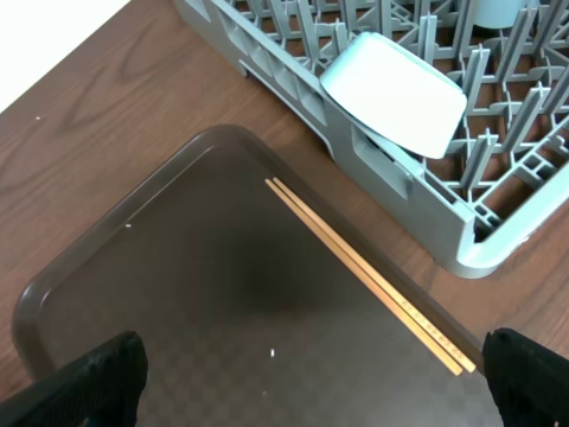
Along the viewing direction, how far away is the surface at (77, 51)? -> About 53.7 centimetres from the camera.
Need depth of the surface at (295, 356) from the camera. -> 31.9 centimetres, roughly.
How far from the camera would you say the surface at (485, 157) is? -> Estimated at 26.5 centimetres.
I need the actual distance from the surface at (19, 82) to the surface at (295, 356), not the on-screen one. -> Somewhere around 49.8 centimetres.
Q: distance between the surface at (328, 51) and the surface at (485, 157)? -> approx 22.1 centimetres
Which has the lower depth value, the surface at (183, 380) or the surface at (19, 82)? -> Looks like the surface at (183, 380).
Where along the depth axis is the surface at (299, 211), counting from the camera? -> Roughly 36.2 centimetres from the viewpoint.
